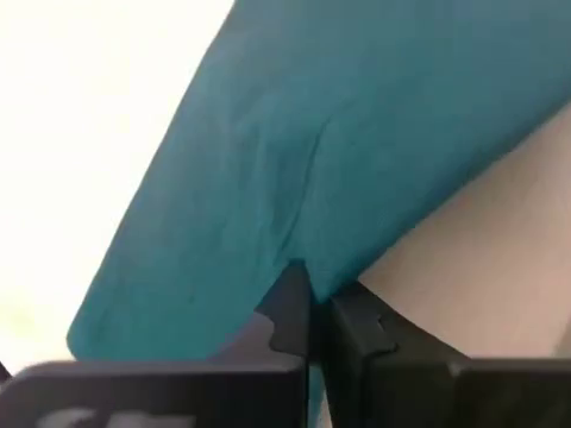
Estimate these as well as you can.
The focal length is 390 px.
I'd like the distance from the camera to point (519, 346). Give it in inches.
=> Around 4.1 inches.
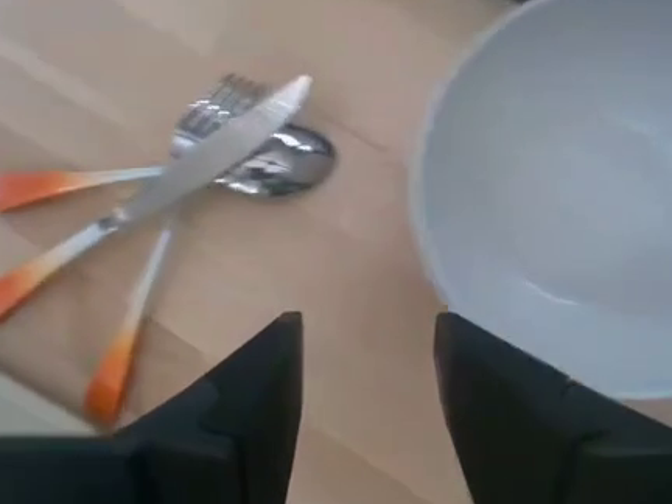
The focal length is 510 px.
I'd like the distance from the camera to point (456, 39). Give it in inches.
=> Around 10.3 inches.
